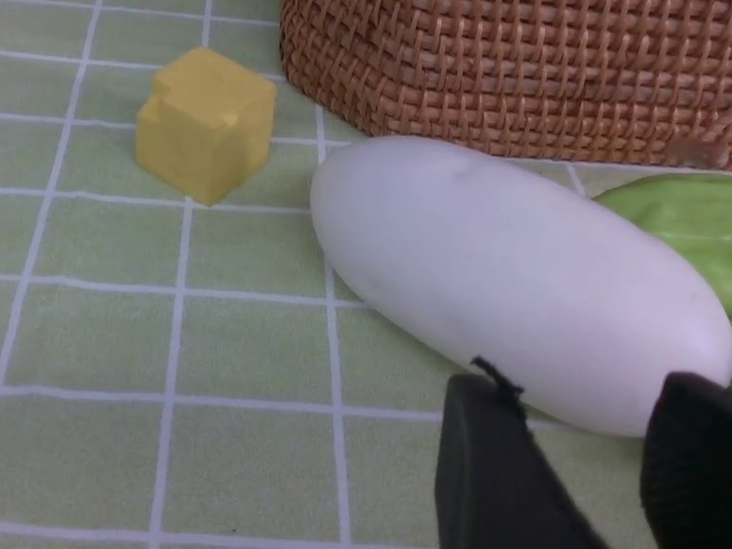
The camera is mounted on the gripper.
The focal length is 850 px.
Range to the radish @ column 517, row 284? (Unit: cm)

21.1cm

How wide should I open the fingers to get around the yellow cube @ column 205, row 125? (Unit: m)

0.047m

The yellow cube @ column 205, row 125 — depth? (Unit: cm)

26.6cm

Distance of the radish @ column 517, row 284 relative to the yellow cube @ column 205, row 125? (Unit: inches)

4.2in

